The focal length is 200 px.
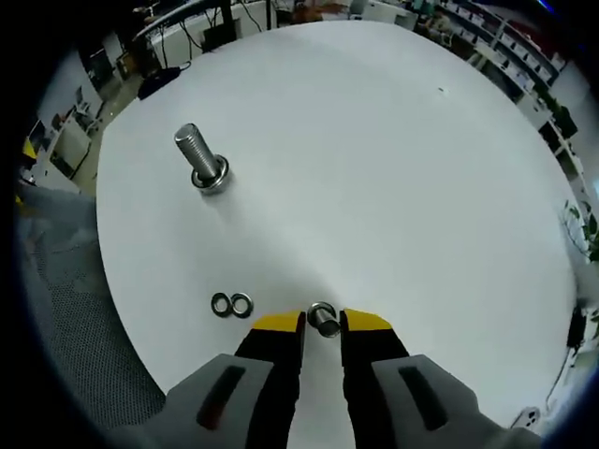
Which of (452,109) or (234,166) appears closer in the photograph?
(234,166)

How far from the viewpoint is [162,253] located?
0.145 m

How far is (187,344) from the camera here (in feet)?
0.392

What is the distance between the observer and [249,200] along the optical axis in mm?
165

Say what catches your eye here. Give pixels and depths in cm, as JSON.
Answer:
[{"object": "white table", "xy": [393, 168], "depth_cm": 18.2}, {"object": "threaded stud", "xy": [199, 159], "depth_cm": 13.0}, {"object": "washer", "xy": [323, 316], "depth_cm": 11.5}]

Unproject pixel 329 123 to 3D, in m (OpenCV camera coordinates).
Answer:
(0.019, -0.111, 0.200)

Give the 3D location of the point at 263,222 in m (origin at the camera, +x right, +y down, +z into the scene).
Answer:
(-0.041, -0.002, 0.159)

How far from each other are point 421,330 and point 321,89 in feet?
0.987

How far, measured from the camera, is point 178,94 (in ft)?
0.765

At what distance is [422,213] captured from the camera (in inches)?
6.56

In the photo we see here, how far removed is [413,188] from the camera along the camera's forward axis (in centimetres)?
17.6

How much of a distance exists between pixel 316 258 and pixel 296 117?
0.520 feet

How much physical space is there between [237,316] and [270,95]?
256mm

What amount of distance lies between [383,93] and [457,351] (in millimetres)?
335

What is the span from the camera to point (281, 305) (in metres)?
0.137

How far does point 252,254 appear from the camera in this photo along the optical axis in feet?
0.489

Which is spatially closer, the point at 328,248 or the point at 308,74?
the point at 328,248

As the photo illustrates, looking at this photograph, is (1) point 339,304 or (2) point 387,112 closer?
(1) point 339,304
